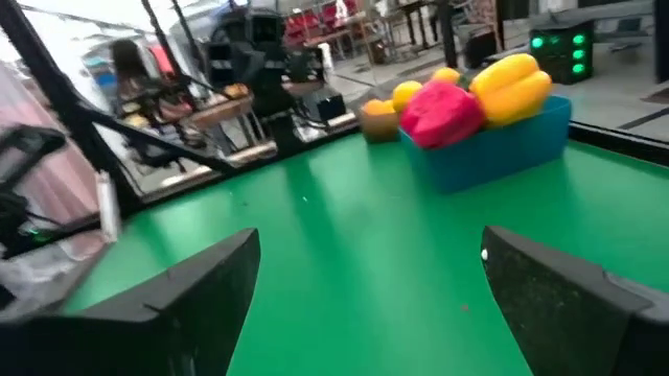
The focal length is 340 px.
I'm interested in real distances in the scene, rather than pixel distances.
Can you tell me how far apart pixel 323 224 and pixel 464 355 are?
0.268 m

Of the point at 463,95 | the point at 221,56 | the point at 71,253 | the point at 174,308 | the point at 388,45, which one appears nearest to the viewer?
the point at 174,308

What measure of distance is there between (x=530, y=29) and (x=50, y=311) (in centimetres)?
346.7

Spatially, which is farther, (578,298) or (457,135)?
(457,135)

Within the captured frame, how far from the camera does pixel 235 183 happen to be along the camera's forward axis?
0.767 m

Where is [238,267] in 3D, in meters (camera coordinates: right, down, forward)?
(-0.025, 0.021, 0.089)

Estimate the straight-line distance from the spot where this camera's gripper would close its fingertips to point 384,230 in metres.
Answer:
0.318

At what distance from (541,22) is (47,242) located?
11.075ft

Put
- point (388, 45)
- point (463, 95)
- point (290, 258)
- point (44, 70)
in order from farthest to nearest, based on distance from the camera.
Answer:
point (388, 45)
point (44, 70)
point (290, 258)
point (463, 95)

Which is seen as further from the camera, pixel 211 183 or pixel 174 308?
pixel 211 183

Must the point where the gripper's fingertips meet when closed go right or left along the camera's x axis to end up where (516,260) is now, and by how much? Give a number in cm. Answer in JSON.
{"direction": "right", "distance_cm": 3.7}

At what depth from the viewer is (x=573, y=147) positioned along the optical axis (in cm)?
44.4

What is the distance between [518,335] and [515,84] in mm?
369

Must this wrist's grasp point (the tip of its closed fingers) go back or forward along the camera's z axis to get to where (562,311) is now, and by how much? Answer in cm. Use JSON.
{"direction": "back", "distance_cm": 3.6}

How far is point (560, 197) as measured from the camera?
0.367 m

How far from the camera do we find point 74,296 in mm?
536

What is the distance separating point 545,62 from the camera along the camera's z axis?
2841 millimetres

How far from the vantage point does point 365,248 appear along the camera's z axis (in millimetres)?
400

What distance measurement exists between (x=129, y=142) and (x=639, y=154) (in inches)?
35.14

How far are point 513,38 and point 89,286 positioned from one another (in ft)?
12.125

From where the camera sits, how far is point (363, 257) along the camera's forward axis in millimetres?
386

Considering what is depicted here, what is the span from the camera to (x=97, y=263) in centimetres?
62.2

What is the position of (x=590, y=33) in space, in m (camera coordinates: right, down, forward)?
(1.973, -1.171, 2.588)

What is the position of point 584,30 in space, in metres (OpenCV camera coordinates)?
(1.935, -1.197, 2.589)

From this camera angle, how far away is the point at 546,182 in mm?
400

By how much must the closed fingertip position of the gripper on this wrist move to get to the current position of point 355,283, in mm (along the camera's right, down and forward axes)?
(12, 83, 243)

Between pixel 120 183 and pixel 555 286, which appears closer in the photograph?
pixel 555 286
